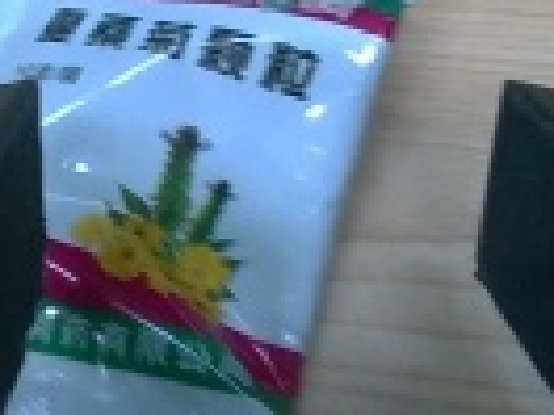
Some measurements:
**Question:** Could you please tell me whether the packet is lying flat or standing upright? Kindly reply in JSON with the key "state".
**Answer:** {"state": "lying flat"}

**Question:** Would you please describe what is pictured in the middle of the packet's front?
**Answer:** It shows yellow flowers with green leaves and two green spikes with dark tips.

**Question:** Tell me how far it is between the spot at (x=23, y=132) and the sachet at (x=178, y=186). Give it in centimetres.
**Answer:** 3.5 cm

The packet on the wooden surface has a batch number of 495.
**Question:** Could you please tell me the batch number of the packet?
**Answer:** Batch number 495.

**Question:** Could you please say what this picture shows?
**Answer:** A shiny, mostly white plastic packet with Chinese characters, a plant picture and red and green bands lies on a light wooden surface between two dark gripper fingers.

